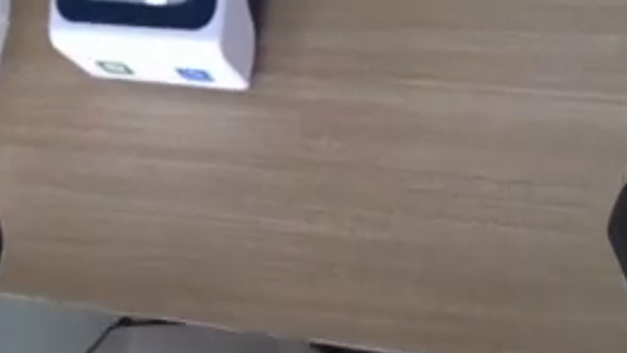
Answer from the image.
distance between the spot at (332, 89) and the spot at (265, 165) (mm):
51
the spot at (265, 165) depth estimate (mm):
402
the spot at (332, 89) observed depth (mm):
401
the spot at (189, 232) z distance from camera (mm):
404
